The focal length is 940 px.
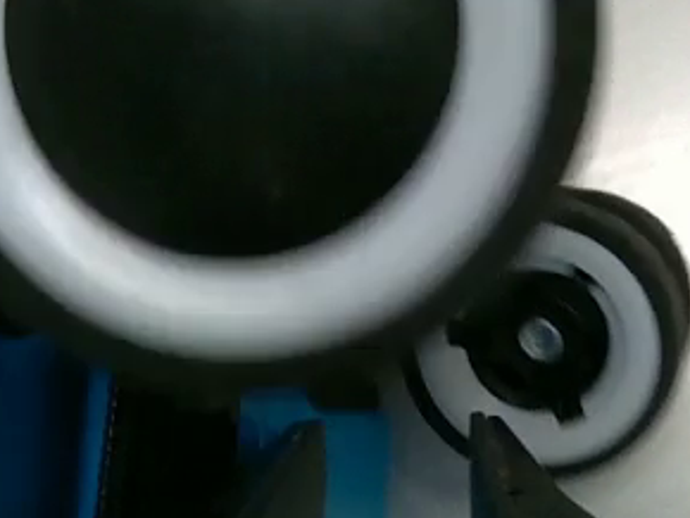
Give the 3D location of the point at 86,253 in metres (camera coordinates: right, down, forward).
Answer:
(-0.022, 0.000, 0.085)

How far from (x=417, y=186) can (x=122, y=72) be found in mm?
28

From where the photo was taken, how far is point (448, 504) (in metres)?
0.216

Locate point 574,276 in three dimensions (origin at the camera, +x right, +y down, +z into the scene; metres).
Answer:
(0.044, 0.003, 0.176)

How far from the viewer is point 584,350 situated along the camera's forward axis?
0.179 m

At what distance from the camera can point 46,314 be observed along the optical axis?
3.37 inches

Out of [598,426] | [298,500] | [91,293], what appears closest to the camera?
[91,293]

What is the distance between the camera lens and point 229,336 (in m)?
0.084

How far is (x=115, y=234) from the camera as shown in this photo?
0.282 ft

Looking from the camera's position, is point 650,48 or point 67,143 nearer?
point 67,143

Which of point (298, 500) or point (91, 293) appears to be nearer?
point (91, 293)

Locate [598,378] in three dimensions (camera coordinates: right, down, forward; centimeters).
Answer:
(5.0, 2.3, 17.8)

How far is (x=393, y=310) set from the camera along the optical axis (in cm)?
8.3

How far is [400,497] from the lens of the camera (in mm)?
220

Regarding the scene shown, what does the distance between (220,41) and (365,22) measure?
1.3 cm

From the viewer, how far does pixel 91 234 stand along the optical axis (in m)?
0.085

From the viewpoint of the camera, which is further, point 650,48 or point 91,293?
point 650,48

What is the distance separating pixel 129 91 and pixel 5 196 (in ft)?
0.047

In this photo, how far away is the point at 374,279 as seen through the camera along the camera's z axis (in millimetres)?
83

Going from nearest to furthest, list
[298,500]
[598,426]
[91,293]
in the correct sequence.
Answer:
[91,293] < [298,500] < [598,426]
